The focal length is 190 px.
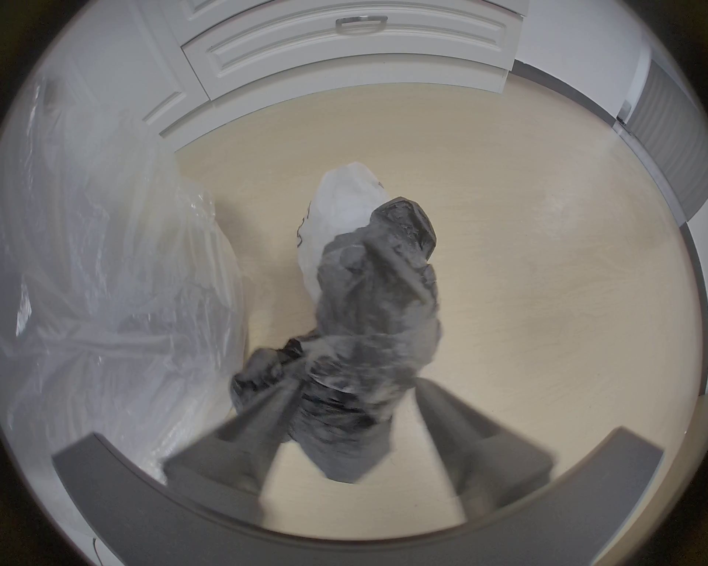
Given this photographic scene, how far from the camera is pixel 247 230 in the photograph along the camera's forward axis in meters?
0.207

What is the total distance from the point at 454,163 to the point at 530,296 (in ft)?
0.611

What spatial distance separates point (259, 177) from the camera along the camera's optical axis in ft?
0.798

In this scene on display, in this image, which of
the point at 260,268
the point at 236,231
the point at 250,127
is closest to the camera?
the point at 260,268

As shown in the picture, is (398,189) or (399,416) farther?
(398,189)

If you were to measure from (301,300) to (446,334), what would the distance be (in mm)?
125

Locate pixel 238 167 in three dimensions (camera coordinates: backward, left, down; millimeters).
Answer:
(-265, 197, -198)

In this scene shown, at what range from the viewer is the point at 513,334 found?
5.13 inches

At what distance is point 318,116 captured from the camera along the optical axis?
296mm

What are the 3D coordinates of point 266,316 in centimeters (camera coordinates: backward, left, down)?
(-16.4, 8.0, 3.0)

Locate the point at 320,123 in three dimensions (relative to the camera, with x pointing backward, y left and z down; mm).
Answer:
(-282, 61, -293)

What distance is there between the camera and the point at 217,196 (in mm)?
246

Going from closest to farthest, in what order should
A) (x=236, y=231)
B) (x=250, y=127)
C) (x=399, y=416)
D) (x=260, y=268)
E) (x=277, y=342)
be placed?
(x=399, y=416) < (x=277, y=342) < (x=260, y=268) < (x=236, y=231) < (x=250, y=127)

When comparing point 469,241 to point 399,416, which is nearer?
point 399,416

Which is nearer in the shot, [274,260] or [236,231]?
[274,260]

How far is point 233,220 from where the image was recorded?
0.713 ft

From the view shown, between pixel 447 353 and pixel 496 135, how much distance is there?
0.370m

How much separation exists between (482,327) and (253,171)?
357 mm

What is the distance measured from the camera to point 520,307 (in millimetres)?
137

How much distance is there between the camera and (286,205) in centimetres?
21.1

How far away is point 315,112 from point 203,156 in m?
0.280

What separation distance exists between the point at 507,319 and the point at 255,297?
23.1 cm

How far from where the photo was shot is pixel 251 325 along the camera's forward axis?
164 mm
